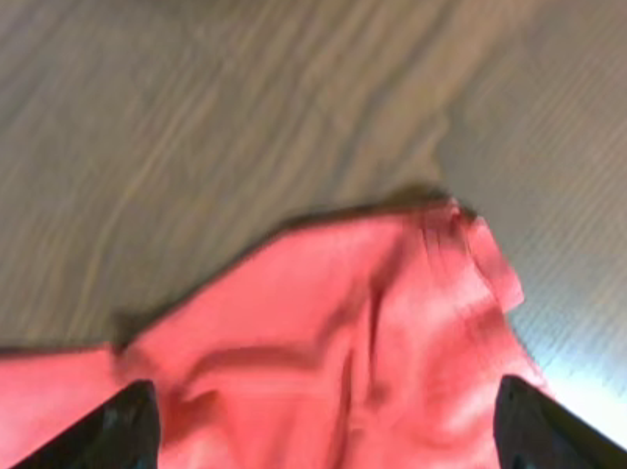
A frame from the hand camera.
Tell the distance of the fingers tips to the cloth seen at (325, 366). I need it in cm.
17.6
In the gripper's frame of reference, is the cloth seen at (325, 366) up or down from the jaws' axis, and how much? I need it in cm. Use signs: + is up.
-10.4
